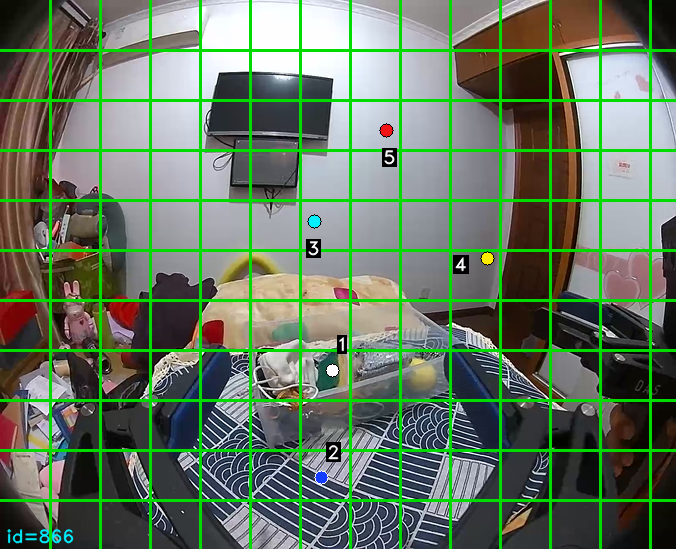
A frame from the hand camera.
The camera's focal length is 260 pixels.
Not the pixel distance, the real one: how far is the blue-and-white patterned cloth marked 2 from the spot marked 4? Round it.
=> 2.4 m
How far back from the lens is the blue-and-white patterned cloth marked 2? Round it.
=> 0.2 m
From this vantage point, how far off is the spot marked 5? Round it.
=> 1.5 m
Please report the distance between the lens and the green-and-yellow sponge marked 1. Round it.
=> 0.3 m
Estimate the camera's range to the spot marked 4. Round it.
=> 2.1 m
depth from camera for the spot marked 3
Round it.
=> 1.6 m
